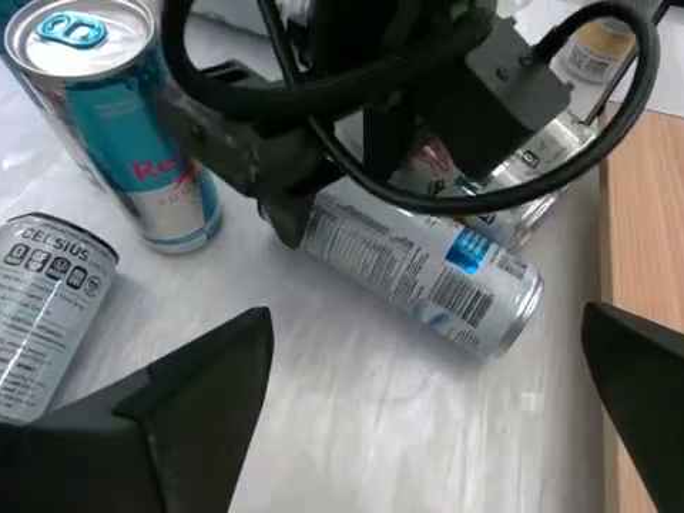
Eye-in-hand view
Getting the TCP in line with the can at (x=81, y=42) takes 12.4cm to the left and 7.0cm up.
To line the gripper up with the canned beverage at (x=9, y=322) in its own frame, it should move 17.3cm to the left and 4.2cm down.
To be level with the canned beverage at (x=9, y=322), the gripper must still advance 8.0cm.
